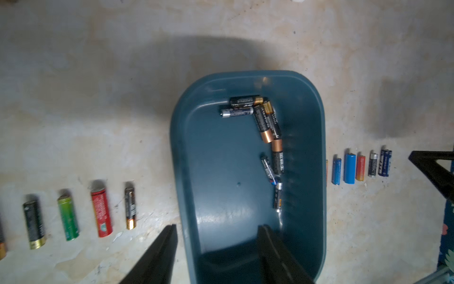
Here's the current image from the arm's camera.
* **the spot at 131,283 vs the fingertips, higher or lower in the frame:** Lower.
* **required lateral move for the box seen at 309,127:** Right.
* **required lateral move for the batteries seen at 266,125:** Right.
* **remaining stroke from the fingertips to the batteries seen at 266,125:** 13.4 centimeters.
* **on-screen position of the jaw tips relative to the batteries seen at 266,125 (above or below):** Below.
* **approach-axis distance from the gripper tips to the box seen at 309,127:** 11.3 centimeters.
